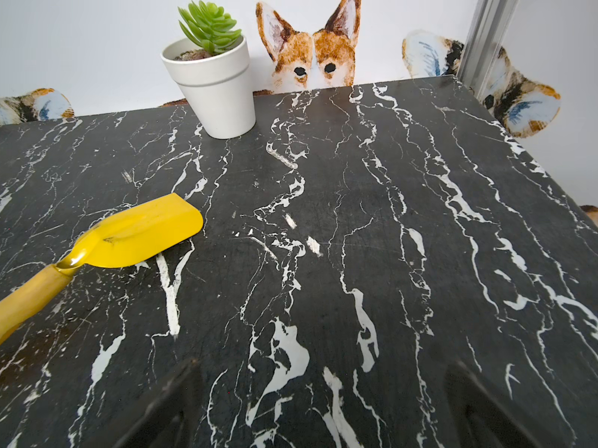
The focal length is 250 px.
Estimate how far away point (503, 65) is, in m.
0.35
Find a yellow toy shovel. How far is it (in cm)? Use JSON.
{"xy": [132, 232], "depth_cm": 20.0}
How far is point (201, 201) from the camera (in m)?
0.25
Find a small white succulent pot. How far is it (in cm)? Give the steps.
Location: (218, 92)
Opposite edges: (182, 92), (253, 81)
Size in pixels = sqrt((253 - 182)**2 + (92 - 81)**2) = 72 px
True size ~ 7.7 cm
Depth = focal length * true size / size in pixels = 250 * 7.7 / 72 = 26.7 cm
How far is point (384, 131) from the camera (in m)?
0.31
